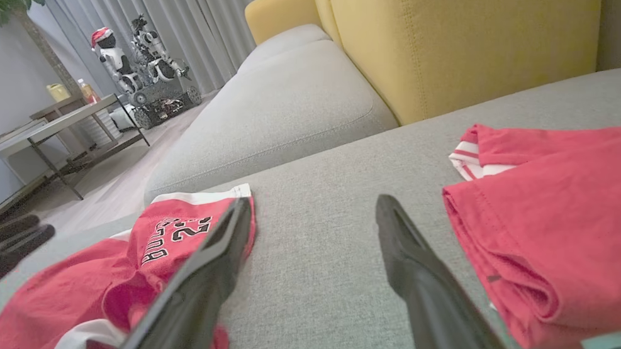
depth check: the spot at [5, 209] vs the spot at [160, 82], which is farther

The spot at [160, 82].

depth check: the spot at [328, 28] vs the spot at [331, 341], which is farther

The spot at [328, 28].

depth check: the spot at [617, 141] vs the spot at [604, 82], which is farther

The spot at [604, 82].

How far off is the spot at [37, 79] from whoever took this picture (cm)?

Around 279 centimeters.

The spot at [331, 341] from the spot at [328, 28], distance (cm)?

Around 186 centimeters.

